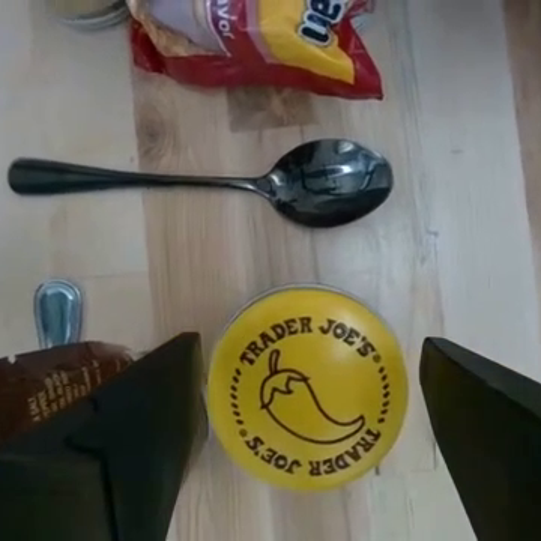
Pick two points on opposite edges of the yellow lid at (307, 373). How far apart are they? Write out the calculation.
Physical span: about 4.8 cm
Opposite edges: (307, 287), (307, 489)
Span in pixels = 489 - 287 = 202 px
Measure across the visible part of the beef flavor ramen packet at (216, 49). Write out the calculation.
Physical span: about 9.8 cm
Opposite edges: (132, 49), (364, 49)
Span in pixels = 364 - 132 = 232 px
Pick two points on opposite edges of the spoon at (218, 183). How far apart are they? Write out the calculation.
Physical span: about 17.2 cm
Opposite edges: (9, 183), (391, 183)
Span in pixels = 391 - 9 = 382 px
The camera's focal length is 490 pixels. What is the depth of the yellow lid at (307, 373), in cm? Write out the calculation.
Depth = focal length * physical span / span in pixels = 490 * 4.8 / 202 = 11.6 cm
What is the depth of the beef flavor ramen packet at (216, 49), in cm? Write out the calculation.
Depth = focal length * physical span / span in pixels = 490 * 9.8 / 232 = 20.7 cm
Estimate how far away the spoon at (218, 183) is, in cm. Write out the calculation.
Depth = focal length * physical span / span in pixels = 490 * 17.2 / 382 = 22.1 cm
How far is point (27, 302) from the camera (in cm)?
22.6
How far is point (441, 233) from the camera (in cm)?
22.5
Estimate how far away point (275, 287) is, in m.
0.23
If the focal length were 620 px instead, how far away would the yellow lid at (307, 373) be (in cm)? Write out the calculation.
Depth = focal length * physical span / span in pixels = 620 * 4.8 / 202 = 14.7 cm
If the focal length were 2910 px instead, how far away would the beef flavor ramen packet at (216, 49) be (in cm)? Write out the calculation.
Depth = focal length * physical span / span in pixels = 2910 * 9.8 / 232 = 122.9 cm
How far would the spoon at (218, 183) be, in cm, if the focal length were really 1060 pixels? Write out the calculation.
Depth = focal length * physical span / span in pixels = 1060 * 17.2 / 382 = 47.7 cm
